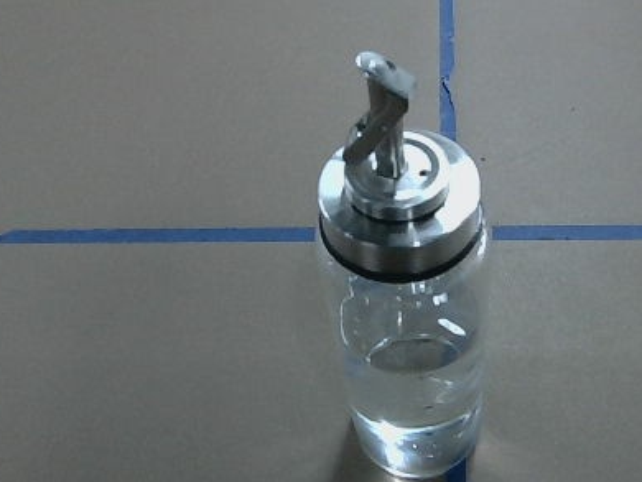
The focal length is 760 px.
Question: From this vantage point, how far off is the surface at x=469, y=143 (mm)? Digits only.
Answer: 467

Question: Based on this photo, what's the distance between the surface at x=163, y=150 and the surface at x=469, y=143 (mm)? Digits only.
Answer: 192

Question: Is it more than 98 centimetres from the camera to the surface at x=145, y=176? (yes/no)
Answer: No.

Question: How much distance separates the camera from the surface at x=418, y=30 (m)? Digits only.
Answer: 0.540

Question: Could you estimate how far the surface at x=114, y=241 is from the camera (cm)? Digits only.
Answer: 45.0

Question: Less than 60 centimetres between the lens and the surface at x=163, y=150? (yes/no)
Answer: Yes.

